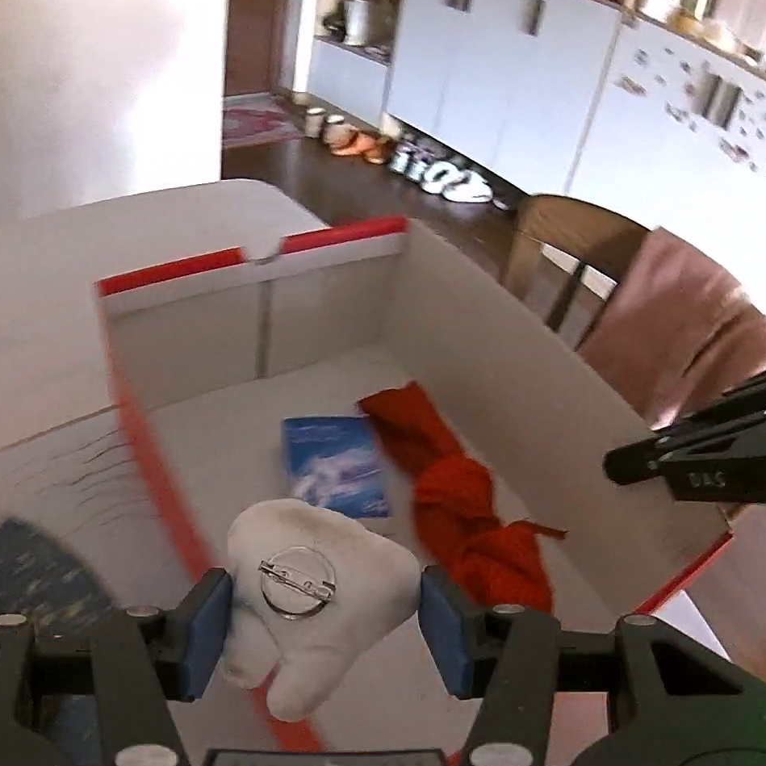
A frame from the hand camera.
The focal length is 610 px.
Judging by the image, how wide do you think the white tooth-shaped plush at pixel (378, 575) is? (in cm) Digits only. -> 5.0
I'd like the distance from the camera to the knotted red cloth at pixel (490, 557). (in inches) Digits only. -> 11.5
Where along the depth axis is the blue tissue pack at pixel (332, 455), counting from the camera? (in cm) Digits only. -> 33.7
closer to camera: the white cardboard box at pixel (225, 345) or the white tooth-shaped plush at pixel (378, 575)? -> white tooth-shaped plush
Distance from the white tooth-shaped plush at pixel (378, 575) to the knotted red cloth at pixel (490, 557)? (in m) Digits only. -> 0.168
